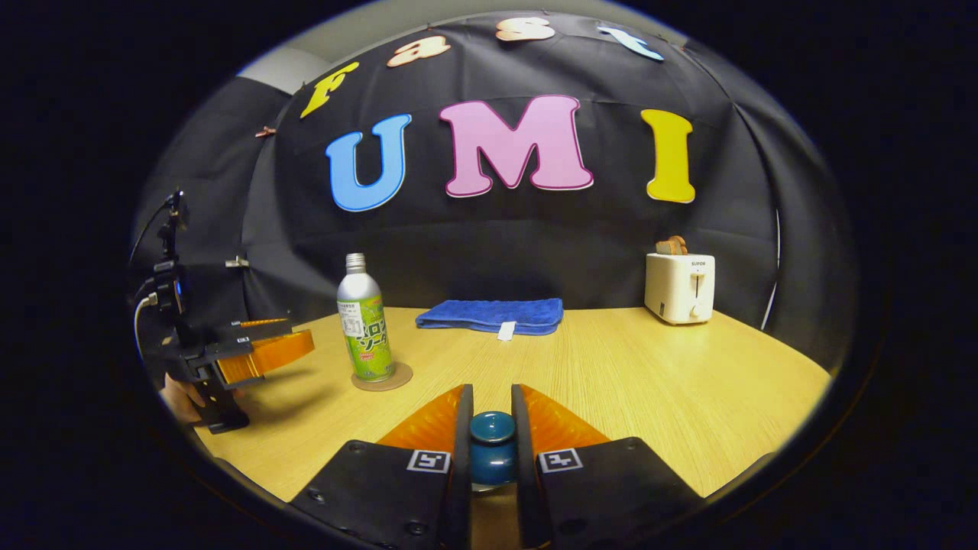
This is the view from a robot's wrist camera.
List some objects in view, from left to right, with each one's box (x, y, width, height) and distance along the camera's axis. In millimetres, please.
1. blue letter U: [325, 114, 86, 98], 596 mm
2. green aluminum bottle: [337, 253, 56, 129], 272 mm
3. round brown coaster: [351, 362, 62, 29], 322 mm
4. blue towel: [416, 299, 147, 36], 558 mm
5. pink letter M: [440, 95, 153, 102], 487 mm
6. yellow letter I: [640, 109, 55, 94], 463 mm
7. white toaster: [644, 254, 71, 71], 403 mm

